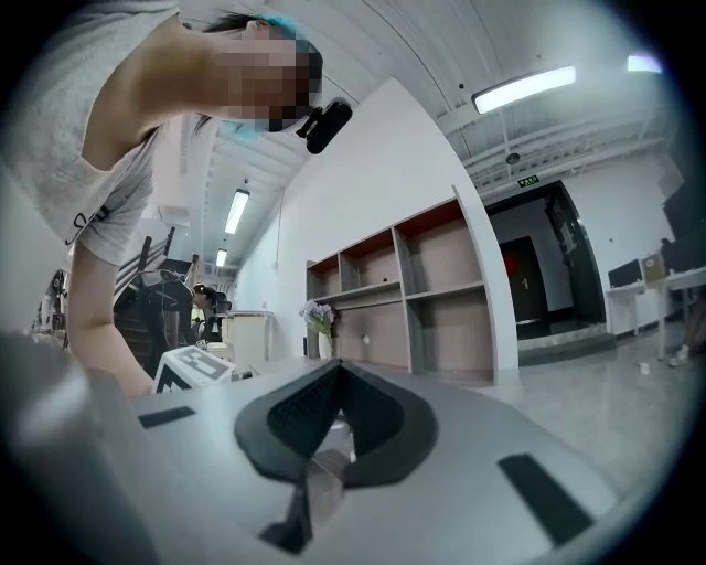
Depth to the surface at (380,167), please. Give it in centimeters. 84.3
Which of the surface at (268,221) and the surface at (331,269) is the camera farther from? surface at (268,221)
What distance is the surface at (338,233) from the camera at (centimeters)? 103.7
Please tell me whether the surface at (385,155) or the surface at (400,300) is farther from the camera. surface at (385,155)
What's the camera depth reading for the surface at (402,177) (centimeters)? 73.1
